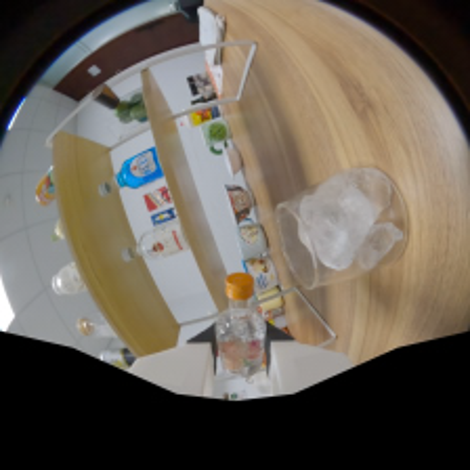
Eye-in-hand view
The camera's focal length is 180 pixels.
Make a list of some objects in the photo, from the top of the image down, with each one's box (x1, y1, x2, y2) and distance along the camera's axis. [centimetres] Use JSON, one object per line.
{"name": "green potted plant", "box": [115, 92, 147, 124], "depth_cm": 14.6}
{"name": "blue bottle", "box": [99, 147, 164, 195], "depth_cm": 17.4}
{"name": "clear plastic cup", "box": [275, 168, 407, 290], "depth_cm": 8.8}
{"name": "ice cube", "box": [348, 168, 392, 220], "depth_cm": 9.0}
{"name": "ice cube", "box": [300, 174, 376, 271], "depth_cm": 9.0}
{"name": "ice cube", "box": [357, 222, 403, 271], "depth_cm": 8.6}
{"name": "clear glass bottle", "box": [122, 222, 189, 262], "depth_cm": 19.6}
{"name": "clear glass bottle", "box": [99, 348, 136, 369], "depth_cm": 23.8}

